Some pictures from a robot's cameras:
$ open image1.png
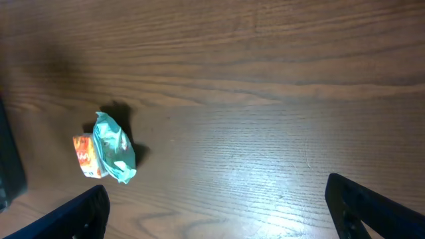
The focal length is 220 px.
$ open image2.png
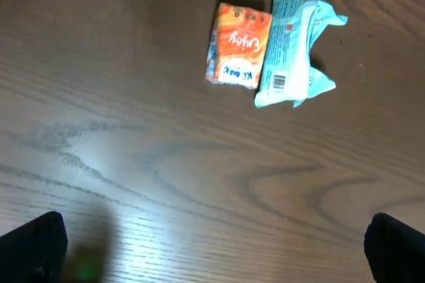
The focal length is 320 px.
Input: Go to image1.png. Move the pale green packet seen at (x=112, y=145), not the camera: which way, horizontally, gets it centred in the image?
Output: right
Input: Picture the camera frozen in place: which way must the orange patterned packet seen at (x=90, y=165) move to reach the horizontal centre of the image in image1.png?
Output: right
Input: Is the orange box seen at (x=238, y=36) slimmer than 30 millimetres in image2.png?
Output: no
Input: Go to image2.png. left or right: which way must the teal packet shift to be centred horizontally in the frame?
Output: left
